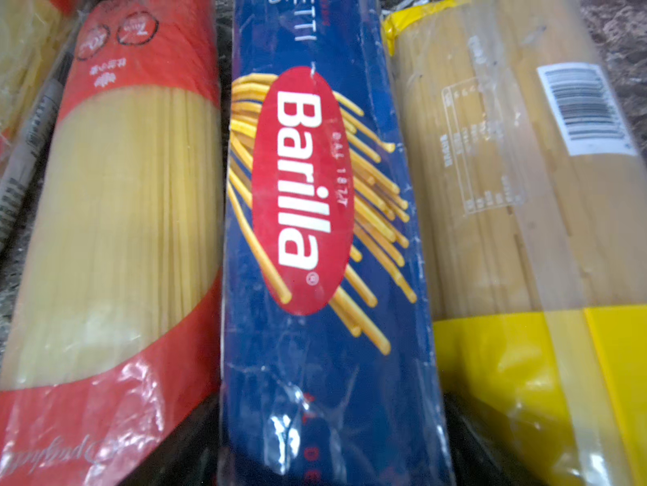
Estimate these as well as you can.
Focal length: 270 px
### What's the distance to the blue Barilla pack at x=324, y=211 from the camera position?
A. 22 cm B. 8 cm C. 36 cm D. 13 cm
B.

### Distance, point x=533, y=102 to the blue Barilla pack at x=324, y=211?
A. 9 cm B. 4 cm C. 2 cm
A.

### What depth does the camera see point x=146, y=327 at?
A. 10 cm B. 14 cm
A.

### If I drew a straight line from point x=386, y=163 to point x=29, y=27, how long would it be?
A. 12 cm B. 6 cm C. 21 cm
C.

